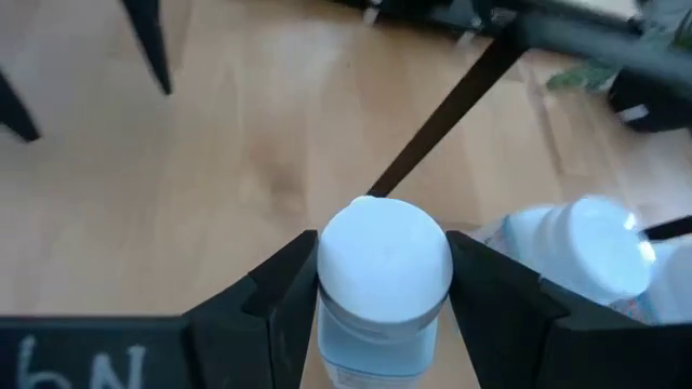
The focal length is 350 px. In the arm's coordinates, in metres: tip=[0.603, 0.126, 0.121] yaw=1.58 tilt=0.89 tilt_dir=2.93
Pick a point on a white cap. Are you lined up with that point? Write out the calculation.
White cap: pixel (384, 254)
Going straight down, the gripper lands at: (377, 253)
Offset right in the picture ≈ -0.001 m
Offset up in the picture ≈ -0.003 m
Picture right, in the arm's axes = (cos(yaw), sin(yaw)) = (cos(1.58), sin(1.58)) = (-0.009, 1.000)
Picture up, in the arm's axes = (-sin(yaw), cos(yaw)) = (-1.000, -0.009)
Move = offset right · picture right + offset up · picture up = -0.001 · (-0.009, 1.000) + (-0.003) · (-1.000, -0.009) = (0.003, -0.001) m
Goal = tip + move = (0.603, 0.126) + (0.003, -0.001) = (0.606, 0.125) m
Length of the move = √(0.003² + (-0.001)²) = 0.003 m
Lined up (within 0.02 m)? 0.003 < 0.02, so yes
